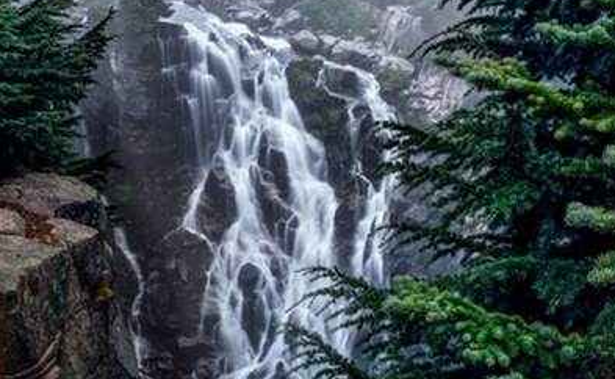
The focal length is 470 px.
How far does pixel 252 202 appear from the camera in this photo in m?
18.6

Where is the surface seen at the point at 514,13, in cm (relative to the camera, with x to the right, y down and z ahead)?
(197, -174, 501)

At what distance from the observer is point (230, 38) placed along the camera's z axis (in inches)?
891

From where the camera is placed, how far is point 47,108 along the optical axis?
6493mm

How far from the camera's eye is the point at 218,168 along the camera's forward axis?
18.9 m

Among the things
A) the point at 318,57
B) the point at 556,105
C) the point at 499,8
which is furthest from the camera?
the point at 318,57

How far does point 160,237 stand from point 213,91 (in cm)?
670

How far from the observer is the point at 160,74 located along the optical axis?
771 inches

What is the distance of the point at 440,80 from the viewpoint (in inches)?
921

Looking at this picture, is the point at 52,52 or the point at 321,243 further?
the point at 321,243

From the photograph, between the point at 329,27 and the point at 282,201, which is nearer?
the point at 282,201

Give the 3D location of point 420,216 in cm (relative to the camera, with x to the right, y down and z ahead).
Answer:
(446, 111, 2069)

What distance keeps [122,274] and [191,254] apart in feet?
8.53

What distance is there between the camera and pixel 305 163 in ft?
63.7

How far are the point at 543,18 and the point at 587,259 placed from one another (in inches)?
90.0

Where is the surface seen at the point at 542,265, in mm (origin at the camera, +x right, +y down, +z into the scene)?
(1641, 542, 3722)

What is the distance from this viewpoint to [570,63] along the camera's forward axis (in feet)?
15.1

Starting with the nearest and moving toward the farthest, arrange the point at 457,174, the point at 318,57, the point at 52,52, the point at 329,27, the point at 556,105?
the point at 556,105 → the point at 457,174 → the point at 52,52 → the point at 318,57 → the point at 329,27

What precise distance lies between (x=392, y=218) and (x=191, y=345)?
9203 millimetres

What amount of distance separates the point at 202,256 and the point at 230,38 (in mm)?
11203

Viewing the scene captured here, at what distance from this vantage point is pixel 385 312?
3353 mm

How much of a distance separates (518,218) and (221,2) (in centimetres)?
2883
